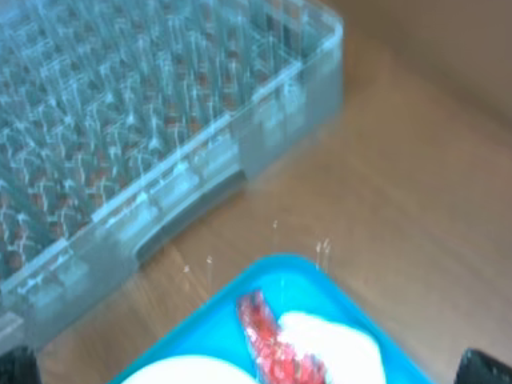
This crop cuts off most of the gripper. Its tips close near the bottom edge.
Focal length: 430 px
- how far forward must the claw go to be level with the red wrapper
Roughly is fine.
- Close to 21 cm.
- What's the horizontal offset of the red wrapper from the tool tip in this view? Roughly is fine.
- Something like 4 cm to the right.
